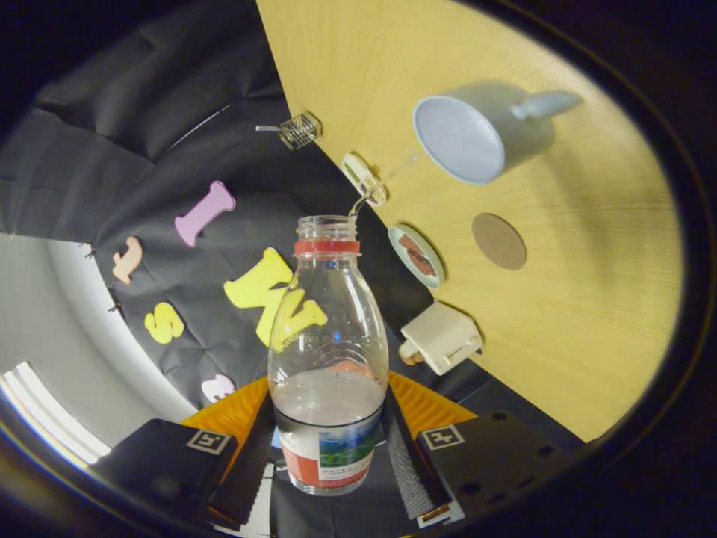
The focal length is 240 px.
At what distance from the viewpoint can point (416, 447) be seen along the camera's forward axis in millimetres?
65

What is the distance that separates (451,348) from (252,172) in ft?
2.922

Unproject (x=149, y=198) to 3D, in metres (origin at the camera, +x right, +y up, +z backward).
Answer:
(-0.904, 0.380, -0.740)

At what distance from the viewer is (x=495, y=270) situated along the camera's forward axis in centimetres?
33.6

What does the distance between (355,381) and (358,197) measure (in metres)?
0.750

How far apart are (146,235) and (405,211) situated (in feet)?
3.473

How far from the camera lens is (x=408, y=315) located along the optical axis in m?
0.810

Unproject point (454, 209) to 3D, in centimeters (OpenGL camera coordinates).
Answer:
(14.5, 10.1, -33.8)

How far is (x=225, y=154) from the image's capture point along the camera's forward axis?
741 mm

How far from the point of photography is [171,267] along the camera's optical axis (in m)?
0.801

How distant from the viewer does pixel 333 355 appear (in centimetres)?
9.5

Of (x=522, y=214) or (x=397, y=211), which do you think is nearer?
(x=522, y=214)

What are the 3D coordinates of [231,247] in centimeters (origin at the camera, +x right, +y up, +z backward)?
(-45.8, 9.3, -79.9)

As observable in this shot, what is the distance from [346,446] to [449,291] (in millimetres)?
559

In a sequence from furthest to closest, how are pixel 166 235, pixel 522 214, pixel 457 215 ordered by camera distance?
pixel 166 235, pixel 457 215, pixel 522 214

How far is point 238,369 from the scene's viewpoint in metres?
0.868

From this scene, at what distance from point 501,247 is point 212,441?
13.88 inches

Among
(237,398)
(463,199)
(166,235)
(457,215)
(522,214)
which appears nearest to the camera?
(237,398)

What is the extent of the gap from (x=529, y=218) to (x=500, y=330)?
13.20 inches

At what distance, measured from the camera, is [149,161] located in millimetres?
649

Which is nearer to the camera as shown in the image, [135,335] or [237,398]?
[237,398]

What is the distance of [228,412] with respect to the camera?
81 mm

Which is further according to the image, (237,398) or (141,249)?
(141,249)
